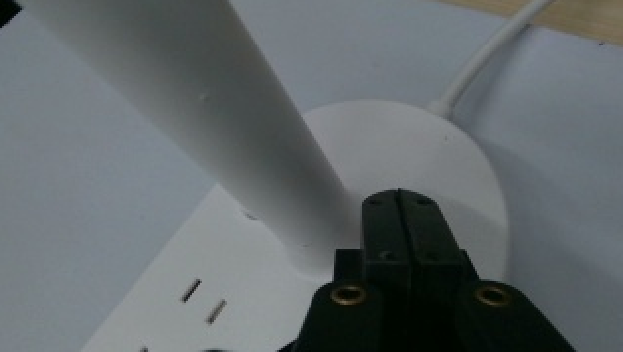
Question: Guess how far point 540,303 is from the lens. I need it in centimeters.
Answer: 12.2

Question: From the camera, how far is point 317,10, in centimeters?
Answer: 23.4

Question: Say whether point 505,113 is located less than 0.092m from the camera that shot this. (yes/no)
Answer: no

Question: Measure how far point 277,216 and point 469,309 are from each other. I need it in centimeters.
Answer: 5.0

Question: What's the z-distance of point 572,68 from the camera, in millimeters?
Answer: 158

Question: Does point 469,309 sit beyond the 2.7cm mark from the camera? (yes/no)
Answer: yes

